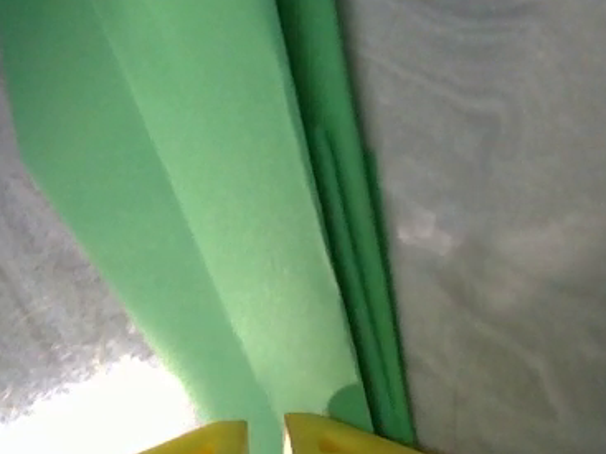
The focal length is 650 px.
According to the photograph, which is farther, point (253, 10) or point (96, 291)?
point (96, 291)

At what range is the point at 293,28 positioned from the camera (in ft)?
0.248

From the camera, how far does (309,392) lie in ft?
0.304

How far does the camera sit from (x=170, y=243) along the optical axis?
10.7 cm

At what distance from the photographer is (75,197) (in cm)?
12.9

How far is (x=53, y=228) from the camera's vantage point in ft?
0.474

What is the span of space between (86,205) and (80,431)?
0.240ft

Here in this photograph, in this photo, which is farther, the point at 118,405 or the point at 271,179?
the point at 118,405

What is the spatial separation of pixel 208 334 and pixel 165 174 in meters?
0.028

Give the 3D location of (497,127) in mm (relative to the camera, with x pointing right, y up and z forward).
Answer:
(19, 10, 66)

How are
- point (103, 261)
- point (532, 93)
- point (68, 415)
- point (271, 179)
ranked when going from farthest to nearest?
point (68, 415), point (103, 261), point (271, 179), point (532, 93)

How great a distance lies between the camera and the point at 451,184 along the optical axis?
0.233 feet

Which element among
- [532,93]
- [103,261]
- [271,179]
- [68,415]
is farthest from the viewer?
[68,415]

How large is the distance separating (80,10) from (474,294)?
7.8 cm

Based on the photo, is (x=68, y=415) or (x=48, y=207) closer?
(x=48, y=207)

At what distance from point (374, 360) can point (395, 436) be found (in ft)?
0.036

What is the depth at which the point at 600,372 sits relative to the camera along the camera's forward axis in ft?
0.216

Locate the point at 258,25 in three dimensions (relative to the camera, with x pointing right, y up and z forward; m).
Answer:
(-0.005, 0.024, 0.076)

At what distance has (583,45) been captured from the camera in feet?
0.190

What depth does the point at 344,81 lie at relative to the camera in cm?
7.5

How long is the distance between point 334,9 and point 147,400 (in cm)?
9.4

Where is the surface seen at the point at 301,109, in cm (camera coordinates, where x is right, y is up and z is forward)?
(0.0, 1.4, 7.8)

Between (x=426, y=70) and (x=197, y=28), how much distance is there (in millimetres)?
32
